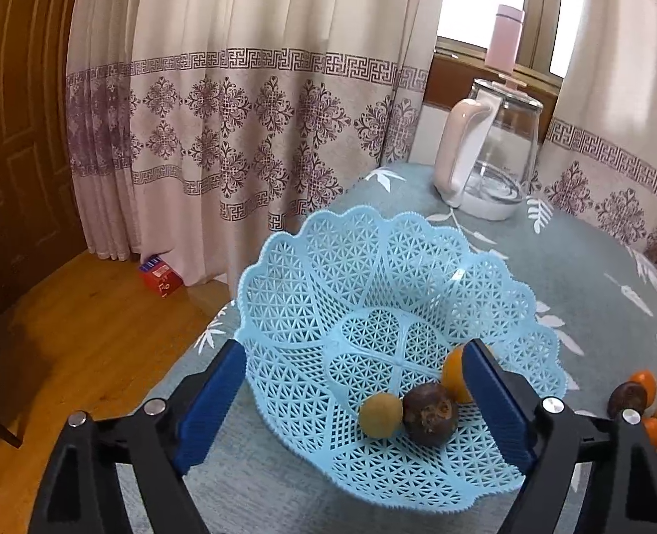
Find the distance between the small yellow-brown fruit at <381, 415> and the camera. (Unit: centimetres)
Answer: 15.4 cm.
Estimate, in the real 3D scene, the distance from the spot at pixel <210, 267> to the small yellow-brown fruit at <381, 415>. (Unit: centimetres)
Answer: 105.2 cm.
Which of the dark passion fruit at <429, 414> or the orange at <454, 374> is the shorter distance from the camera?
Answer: The dark passion fruit.
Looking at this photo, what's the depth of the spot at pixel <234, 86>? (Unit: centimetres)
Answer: 59.3 cm.
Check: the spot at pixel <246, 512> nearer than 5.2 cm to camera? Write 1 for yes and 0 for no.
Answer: 0
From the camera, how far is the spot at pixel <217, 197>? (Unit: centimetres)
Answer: 95.9 cm.
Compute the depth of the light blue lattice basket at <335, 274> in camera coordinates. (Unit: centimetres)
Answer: 23.1 cm.
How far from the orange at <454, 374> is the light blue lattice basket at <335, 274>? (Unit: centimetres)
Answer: 11.2 cm.
